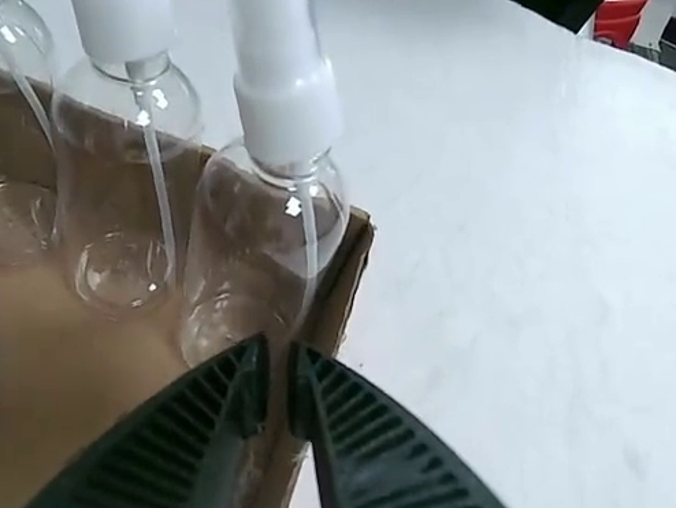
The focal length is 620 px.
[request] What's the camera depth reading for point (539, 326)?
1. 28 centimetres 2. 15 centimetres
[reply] 1
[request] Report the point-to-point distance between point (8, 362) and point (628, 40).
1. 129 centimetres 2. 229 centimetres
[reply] 1
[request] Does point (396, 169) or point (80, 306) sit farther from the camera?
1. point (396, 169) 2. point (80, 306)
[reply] 1
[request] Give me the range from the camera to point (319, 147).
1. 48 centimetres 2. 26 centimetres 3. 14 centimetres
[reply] 3
